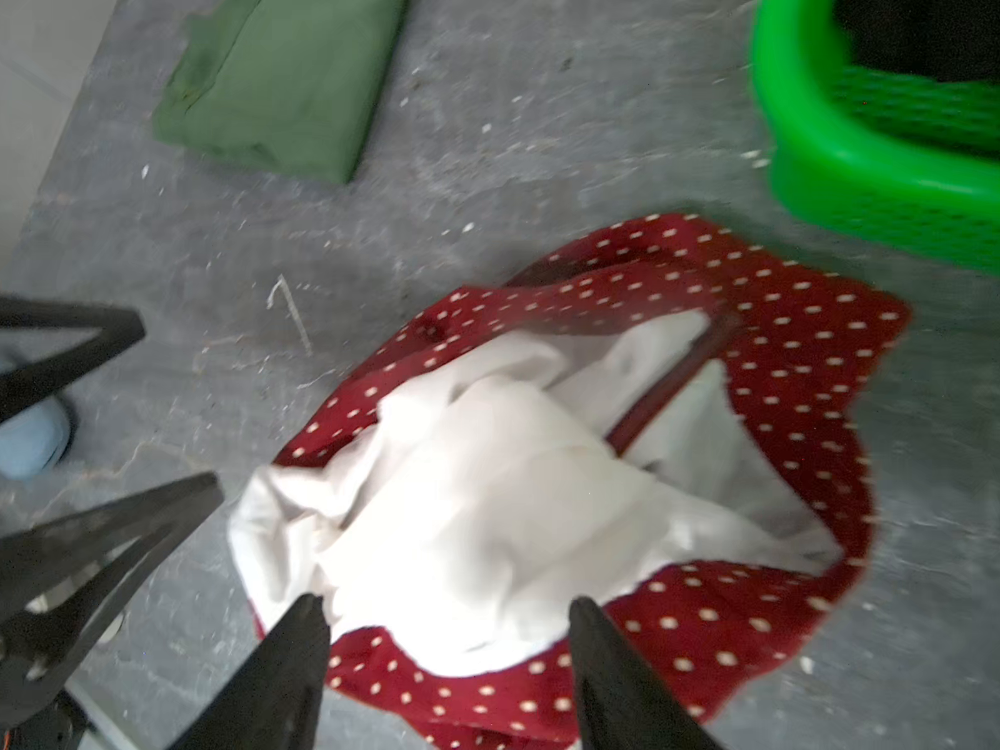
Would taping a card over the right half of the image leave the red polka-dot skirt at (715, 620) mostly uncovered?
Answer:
No
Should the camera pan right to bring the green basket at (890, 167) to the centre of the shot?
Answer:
Yes
